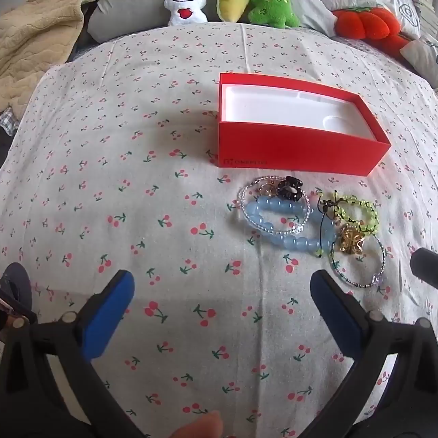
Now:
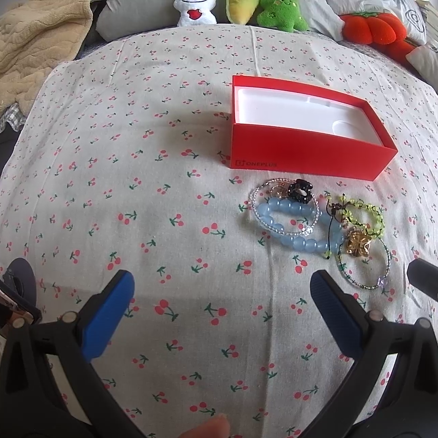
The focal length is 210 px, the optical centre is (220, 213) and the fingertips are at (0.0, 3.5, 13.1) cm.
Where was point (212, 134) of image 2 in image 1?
[201, 134]
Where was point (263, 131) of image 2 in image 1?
[251, 129]
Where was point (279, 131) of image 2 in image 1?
[268, 128]
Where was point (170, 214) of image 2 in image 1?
[159, 215]
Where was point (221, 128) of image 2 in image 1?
[210, 127]
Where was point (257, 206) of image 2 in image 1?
[246, 205]
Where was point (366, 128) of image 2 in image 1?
[358, 123]
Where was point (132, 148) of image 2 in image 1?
[122, 150]
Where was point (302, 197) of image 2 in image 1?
[291, 194]
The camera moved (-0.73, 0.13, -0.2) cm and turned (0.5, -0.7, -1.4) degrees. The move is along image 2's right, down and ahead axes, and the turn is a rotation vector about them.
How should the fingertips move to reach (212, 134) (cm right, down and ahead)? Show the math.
Same point in image 1: (201, 134)
Lens distortion: small
With the camera's turn undone = (201, 134) rotated by (-0.5, 0.7, 1.4) degrees = (206, 136)
Disparity in x = 206 - 212 = -6 px, too small to triangulate
Depth by eye ~ 21.9 cm
Right of the camera ~ -0.9 cm
Down from the camera ~ -8.7 cm
Offset = (right, down, depth) - fingertips = (-0.9, -8.7, 21.9) - (0.0, 3.5, 13.1) = (-0.9, -12.2, 8.8) cm
Would the fingertips close on that exact spot? no
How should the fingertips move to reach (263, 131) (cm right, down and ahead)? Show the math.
Same point in image 1: (251, 129)
Lens distortion: small
With the camera's turn undone = (251, 129) rotated by (-0.5, 0.7, 1.4) degrees = (256, 132)
Disparity in x = 256 - 263 = -7 px, too small to triangulate
Depth by eye ~ 15.8 cm
Right of the camera ~ 3.5 cm
Down from the camera ~ -6.7 cm
Offset = (right, down, depth) - fingertips = (3.5, -6.7, 15.8) - (0.0, 3.5, 13.1) = (3.5, -10.2, 2.7) cm
Would the fingertips close on that exact spot? no
